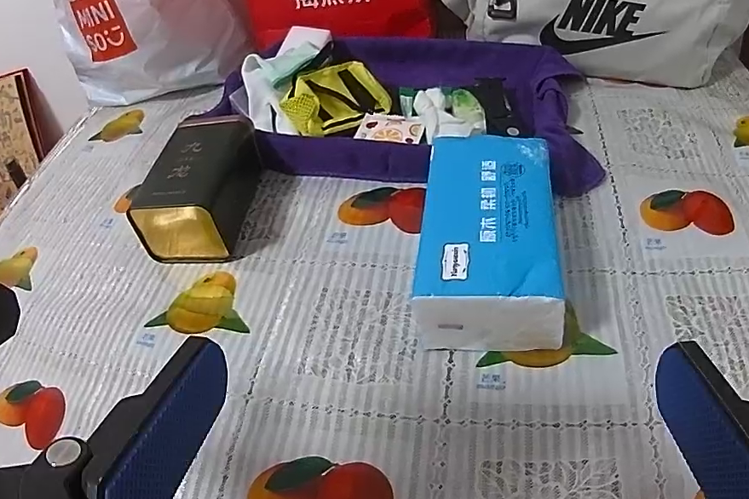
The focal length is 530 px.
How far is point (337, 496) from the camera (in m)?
0.25
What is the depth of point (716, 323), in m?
0.32
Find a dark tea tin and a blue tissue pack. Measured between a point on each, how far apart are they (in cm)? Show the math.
Dark tea tin: at (192, 185), depth ~ 37.0 cm
Blue tissue pack: at (487, 220), depth ~ 32.8 cm
Offset in the image plane ~ 22.1 cm
Depth offset = 37.0 - 32.8 = 4.2 cm
Straight-line distance = sqrt(offset in the image plane**2 + depth offset**2) = sqrt(22.1**2 + 4.2**2) = 22.5 cm
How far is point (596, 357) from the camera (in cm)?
31.1
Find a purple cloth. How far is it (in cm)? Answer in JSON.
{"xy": [346, 162], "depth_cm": 45.3}
